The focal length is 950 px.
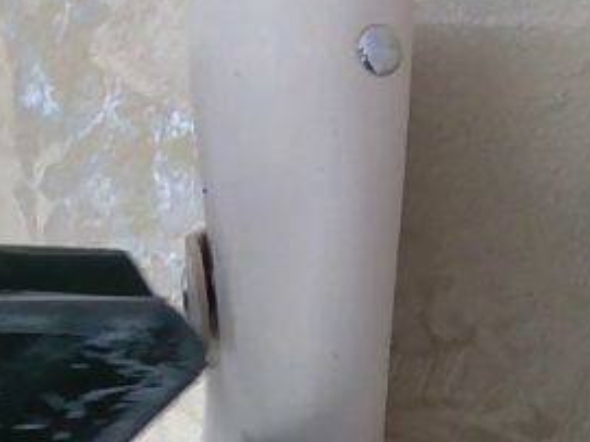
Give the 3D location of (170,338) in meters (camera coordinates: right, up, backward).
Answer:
(-0.018, -0.017, -0.135)

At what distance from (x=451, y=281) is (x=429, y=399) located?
0.023 meters

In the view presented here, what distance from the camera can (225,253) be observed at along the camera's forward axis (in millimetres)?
141

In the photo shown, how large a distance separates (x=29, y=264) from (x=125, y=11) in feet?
0.429

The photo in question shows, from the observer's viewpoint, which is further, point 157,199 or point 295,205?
point 157,199

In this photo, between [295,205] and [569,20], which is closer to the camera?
[295,205]

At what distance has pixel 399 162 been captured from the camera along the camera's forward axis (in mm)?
135

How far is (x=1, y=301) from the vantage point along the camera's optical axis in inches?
5.05

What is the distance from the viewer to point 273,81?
0.437ft

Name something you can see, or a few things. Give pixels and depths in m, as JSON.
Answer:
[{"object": "holder", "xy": [305, 225], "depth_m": 0.131}]

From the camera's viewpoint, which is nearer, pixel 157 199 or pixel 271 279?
pixel 271 279

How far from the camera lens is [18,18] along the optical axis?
29.7cm

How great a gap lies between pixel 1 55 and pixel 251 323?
201 millimetres

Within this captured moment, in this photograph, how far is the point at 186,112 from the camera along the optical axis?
9.28 inches

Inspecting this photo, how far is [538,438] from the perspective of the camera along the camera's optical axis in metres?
0.162

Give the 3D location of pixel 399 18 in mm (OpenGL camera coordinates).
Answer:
(15, 28, -134)

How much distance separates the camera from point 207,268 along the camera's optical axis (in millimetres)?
155

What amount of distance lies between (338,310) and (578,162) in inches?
2.18
